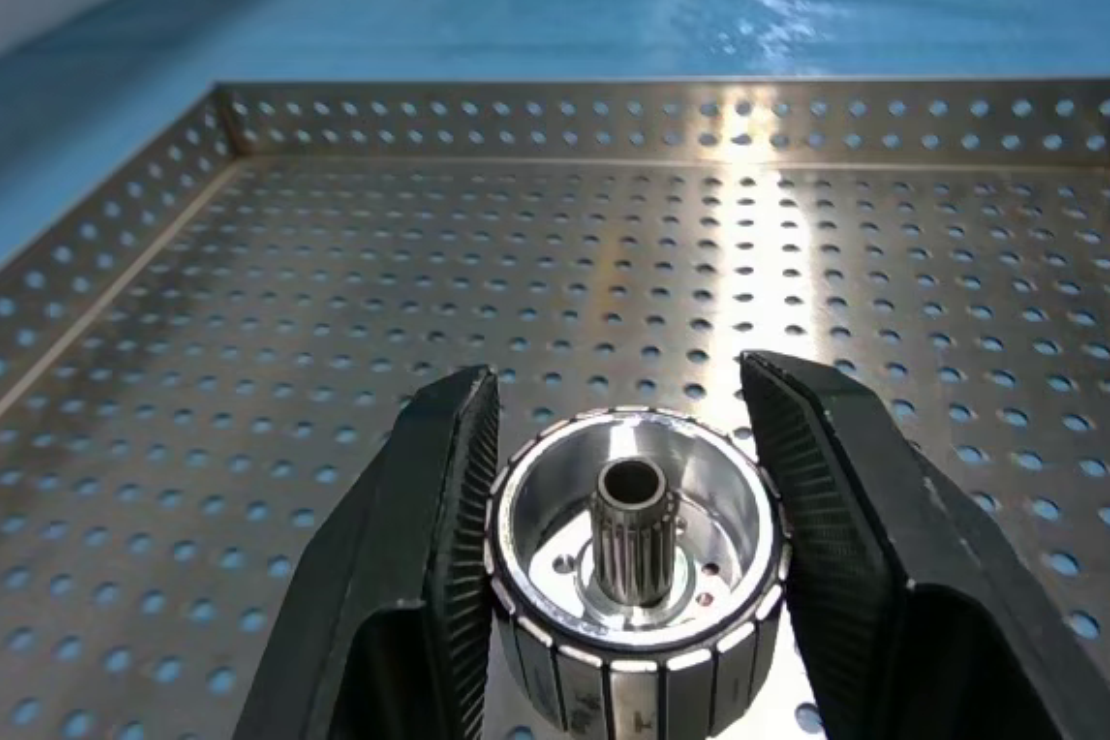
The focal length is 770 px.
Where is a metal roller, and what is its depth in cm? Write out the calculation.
Position in the image: (638, 547)
Opposite edges: (489, 574), (785, 574)
Size in the image = 785 − 489 = 296 px
Physical size ≈ 3.1 cm
Depth = focal length × physical size ÷ size in the image = 770 × 3.1 ÷ 296 = 8.1 cm
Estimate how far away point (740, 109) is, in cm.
31.1
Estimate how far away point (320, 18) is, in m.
0.519
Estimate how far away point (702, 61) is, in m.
0.404
